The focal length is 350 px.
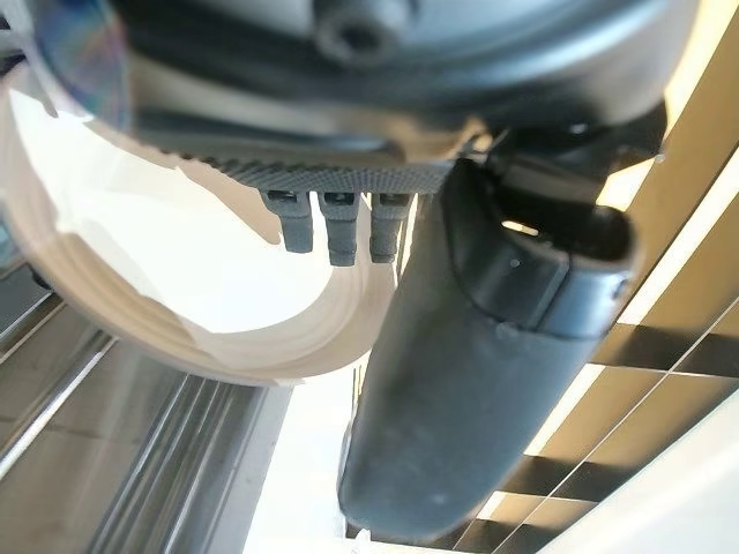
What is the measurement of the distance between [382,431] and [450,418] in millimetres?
14

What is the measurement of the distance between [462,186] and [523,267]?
0.016 m

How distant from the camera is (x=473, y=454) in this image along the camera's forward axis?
0.063m

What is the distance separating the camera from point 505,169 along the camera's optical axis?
0.053m

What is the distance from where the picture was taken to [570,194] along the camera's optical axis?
51 mm

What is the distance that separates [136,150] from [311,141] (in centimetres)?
18.3

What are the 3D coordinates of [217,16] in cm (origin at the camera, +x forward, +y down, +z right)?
(4.1, -3.3, -1.9)

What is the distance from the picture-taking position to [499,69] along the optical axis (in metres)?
0.044

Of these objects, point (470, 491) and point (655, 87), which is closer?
point (655, 87)

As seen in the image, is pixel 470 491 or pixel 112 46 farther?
pixel 470 491

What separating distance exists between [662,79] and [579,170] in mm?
15

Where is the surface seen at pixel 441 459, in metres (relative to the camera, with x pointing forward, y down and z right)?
(0.065, 0.030, 0.010)

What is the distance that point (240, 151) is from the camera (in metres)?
0.061

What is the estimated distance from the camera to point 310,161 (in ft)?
0.214

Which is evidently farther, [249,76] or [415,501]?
[415,501]

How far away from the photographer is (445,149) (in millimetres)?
56

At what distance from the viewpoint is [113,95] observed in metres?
0.051

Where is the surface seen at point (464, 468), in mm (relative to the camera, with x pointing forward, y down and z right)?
(65, 32, 15)

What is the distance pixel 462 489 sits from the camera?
2.68 inches

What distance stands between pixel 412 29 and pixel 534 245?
0.030 meters

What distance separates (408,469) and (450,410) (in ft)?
0.058
